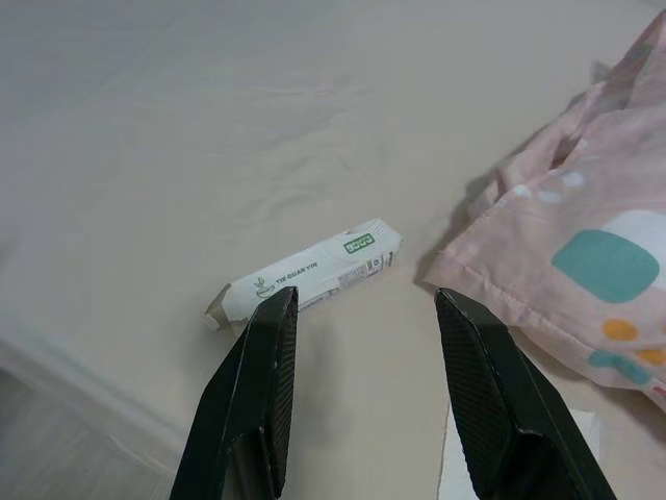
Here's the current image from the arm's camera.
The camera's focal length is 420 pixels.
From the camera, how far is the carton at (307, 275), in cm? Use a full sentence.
From the viewpoint of this photo, the carton at (307, 275) is 32.7 centimeters away.
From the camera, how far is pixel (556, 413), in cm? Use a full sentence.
From the viewpoint of this photo, pixel (556, 413) is 7.1 centimeters away.
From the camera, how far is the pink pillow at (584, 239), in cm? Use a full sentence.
From the viewpoint of this photo, the pink pillow at (584, 239) is 28.2 centimeters away.
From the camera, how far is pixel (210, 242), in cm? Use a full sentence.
From the viewpoint of this photo, pixel (210, 242) is 37.6 centimeters away.
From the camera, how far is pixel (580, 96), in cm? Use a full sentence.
From the viewpoint of this photo, pixel (580, 96) is 49.9 centimeters away.
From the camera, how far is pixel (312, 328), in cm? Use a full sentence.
From the viewpoint of this photo, pixel (312, 328) is 33.6 centimeters away.
